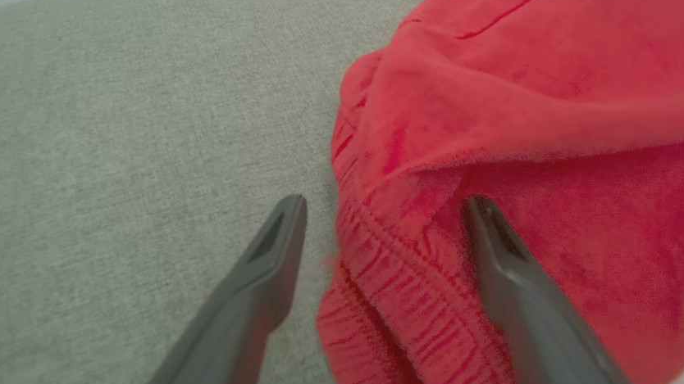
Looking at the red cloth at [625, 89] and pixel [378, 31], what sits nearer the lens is the red cloth at [625, 89].
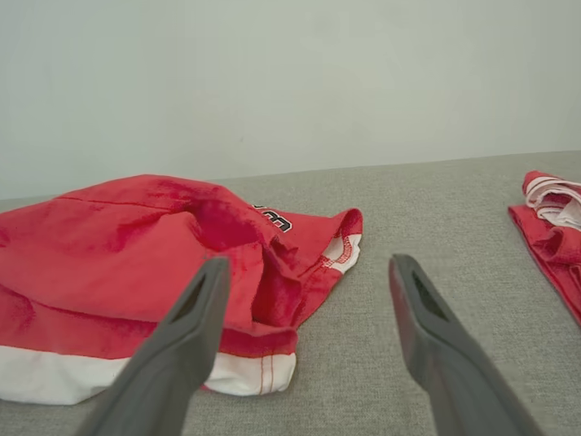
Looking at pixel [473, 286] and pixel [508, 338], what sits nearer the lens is pixel [508, 338].
